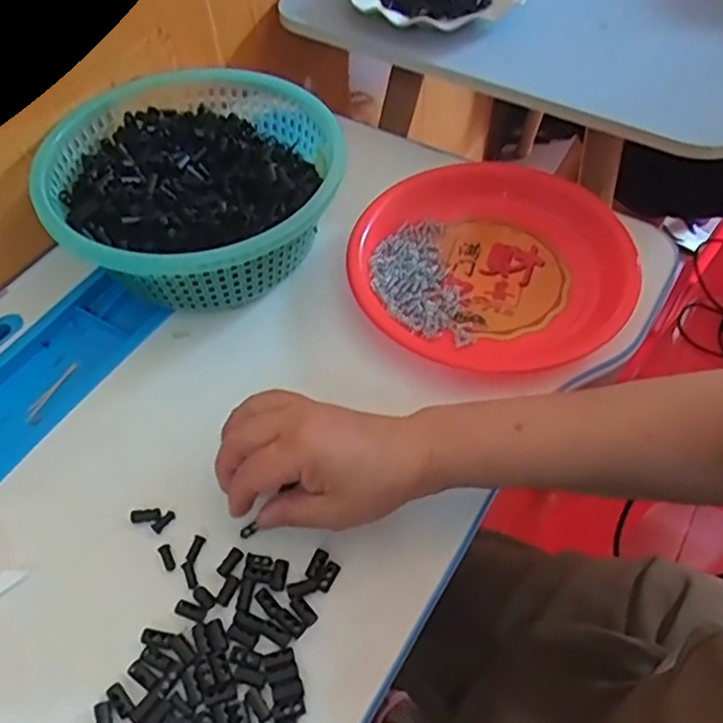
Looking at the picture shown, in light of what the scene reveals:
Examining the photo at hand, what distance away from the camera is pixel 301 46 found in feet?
2.521

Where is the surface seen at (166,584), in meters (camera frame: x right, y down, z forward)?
(-0.122, 0.140, 0.411)

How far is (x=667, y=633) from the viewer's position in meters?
0.444

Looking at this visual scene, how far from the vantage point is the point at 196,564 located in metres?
0.419

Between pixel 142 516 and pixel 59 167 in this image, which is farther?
pixel 59 167

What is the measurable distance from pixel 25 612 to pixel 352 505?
0.219 m

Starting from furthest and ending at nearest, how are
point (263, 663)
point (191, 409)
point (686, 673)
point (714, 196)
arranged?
point (714, 196), point (191, 409), point (263, 663), point (686, 673)

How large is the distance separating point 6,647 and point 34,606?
26 millimetres

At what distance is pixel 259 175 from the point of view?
0.576 meters

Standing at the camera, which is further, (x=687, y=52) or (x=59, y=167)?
(x=687, y=52)

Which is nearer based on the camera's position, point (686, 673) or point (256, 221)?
point (686, 673)

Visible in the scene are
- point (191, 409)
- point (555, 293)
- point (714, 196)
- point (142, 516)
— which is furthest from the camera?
point (714, 196)

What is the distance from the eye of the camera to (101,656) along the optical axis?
0.387 m

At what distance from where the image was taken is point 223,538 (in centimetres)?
42.7

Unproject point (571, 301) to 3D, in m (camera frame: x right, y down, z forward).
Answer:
(0.173, -0.049, 0.540)

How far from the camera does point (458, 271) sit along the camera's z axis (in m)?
0.569

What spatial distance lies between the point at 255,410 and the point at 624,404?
0.736ft

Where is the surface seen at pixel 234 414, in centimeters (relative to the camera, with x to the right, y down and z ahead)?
(-8.3, 3.5, 43.0)

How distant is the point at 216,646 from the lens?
1.266 feet

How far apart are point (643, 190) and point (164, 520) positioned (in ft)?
3.630

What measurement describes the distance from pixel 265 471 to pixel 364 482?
5.9cm

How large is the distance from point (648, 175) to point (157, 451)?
40.39 inches

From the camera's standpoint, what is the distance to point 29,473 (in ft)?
1.504
